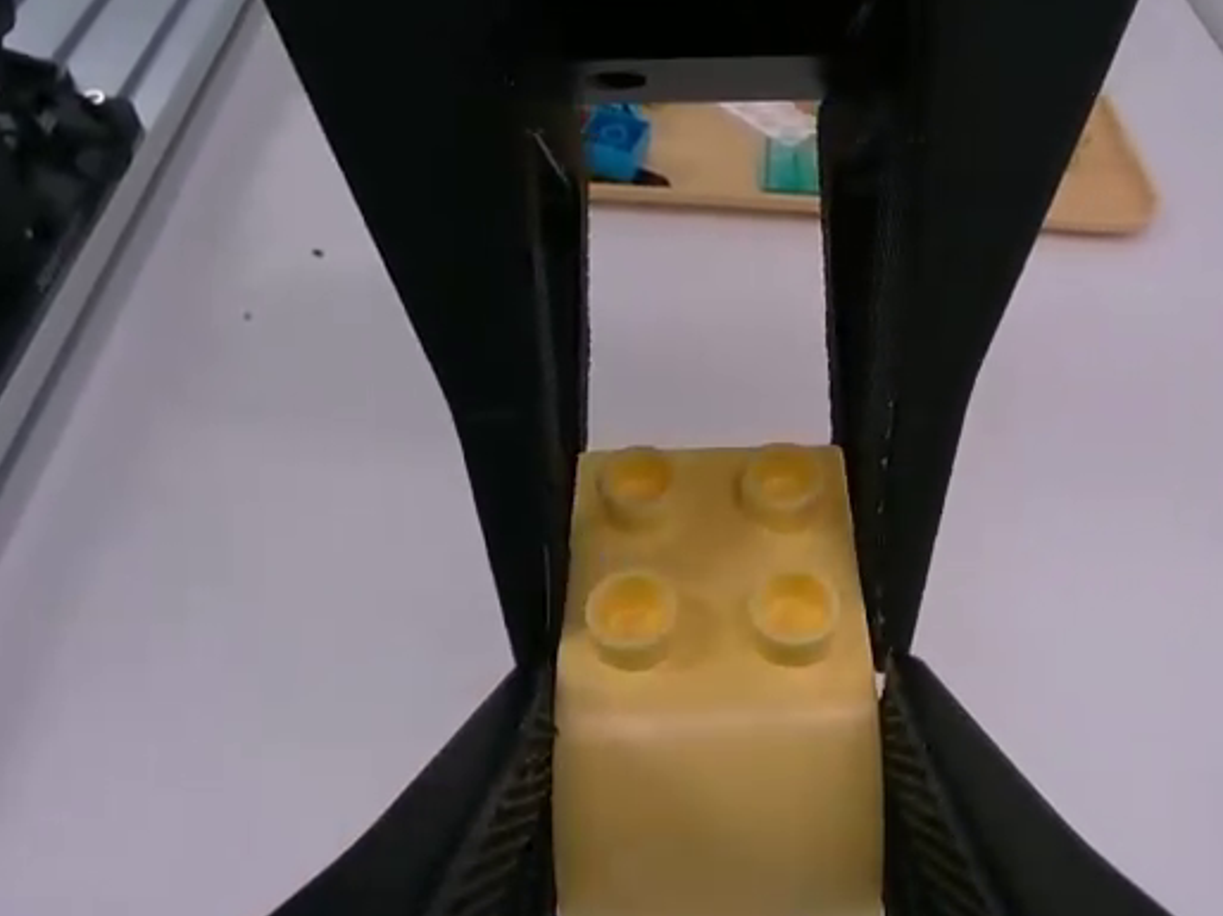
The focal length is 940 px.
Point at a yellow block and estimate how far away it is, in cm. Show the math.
Position in the image: (717, 695)
Endpoints: (557, 688), (874, 688)
Size in the image = 874 - 557 = 317 px
Actual size ≈ 3.0 cm
Distance = focal length · actual size / size in the image = 940 · 3.0 / 317 = 8.9 cm
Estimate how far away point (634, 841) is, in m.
0.087
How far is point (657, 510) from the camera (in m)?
0.102
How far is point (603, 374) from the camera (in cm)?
42.6
